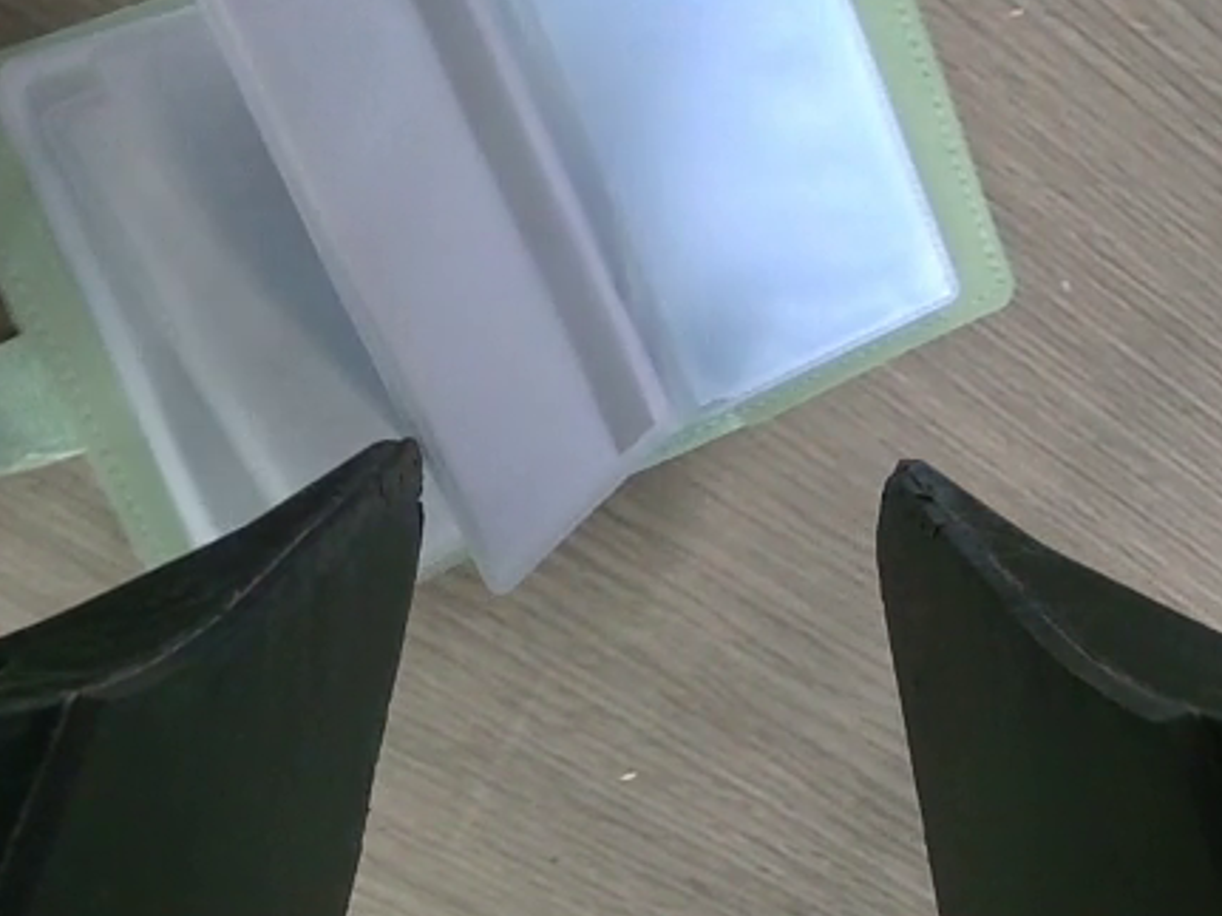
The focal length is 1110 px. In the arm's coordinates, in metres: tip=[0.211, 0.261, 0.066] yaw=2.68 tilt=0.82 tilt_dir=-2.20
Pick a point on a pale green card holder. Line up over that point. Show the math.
Pale green card holder: at (32, 401)
Spot straight below the gripper: (609, 436)
Gap right in the picture ≈ -0.093 m
Gap up in the picture ≈ 0.006 m
Picture right, in the arm's axes = (cos(yaw), sin(yaw)) = (cos(2.68), sin(2.68)) = (-0.895, 0.445)
Picture up, in the arm's axes = (-sin(yaw), cos(yaw)) = (-0.445, -0.895)
Move = gap right × picture right + gap up × picture up = -0.093 × (-0.895, 0.445) + 0.006 × (-0.445, -0.895) = (0.081, -0.047) m
New position = tip + move = (0.211, 0.261) + (0.081, -0.047) = (0.292, 0.214) m
Length of the move = √(0.081² + (-0.047)²) = 0.094 m
Lined up before moving (within 0.02 m)? 0.094 ≥ 0.02, so no
